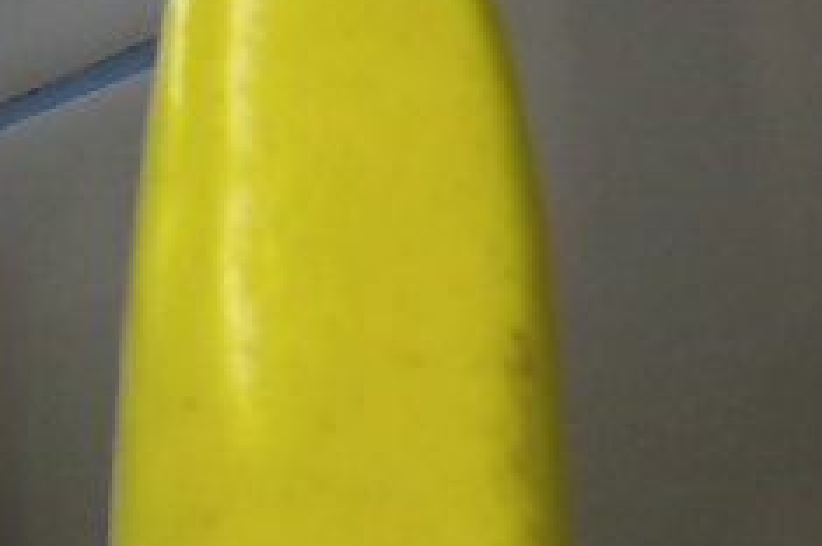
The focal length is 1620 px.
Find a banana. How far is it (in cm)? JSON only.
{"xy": [341, 544], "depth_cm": 12.3}
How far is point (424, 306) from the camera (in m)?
0.128
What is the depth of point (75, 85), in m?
0.578
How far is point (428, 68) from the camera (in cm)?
13.6
